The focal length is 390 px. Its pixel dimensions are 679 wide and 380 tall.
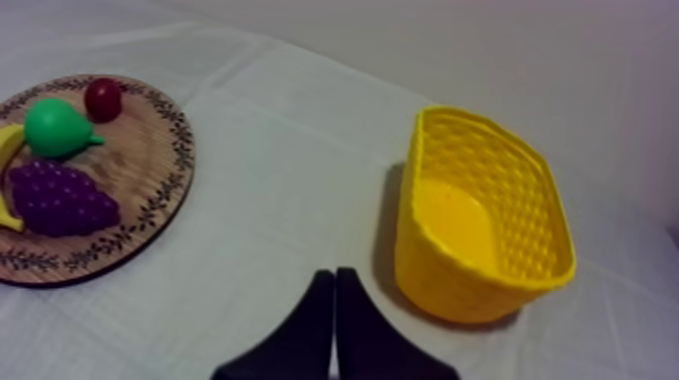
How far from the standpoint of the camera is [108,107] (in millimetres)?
378

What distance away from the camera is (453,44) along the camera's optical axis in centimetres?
56.8

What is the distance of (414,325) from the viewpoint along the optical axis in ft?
1.145

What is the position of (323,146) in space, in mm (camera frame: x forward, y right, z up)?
(471, -32, 54)

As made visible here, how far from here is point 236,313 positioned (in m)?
0.303

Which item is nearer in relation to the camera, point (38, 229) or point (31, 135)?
point (38, 229)

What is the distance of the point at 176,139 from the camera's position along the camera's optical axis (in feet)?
1.290

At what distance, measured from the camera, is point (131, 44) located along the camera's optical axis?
0.495 meters

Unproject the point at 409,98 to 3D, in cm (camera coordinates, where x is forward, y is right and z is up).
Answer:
(61.2, 9.4, 14.8)

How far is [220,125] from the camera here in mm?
440

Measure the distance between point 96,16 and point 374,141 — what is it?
0.522m

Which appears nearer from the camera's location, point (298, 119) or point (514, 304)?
point (514, 304)

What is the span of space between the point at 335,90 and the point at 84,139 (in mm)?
352

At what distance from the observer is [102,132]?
0.377 meters

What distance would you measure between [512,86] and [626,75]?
20.8 cm

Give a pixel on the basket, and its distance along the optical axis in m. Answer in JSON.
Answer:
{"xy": [456, 284], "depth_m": 0.299}

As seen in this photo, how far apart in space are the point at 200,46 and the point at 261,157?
0.815 feet

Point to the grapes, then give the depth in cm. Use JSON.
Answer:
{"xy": [62, 199], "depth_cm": 26.6}

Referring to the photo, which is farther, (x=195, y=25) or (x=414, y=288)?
(x=195, y=25)
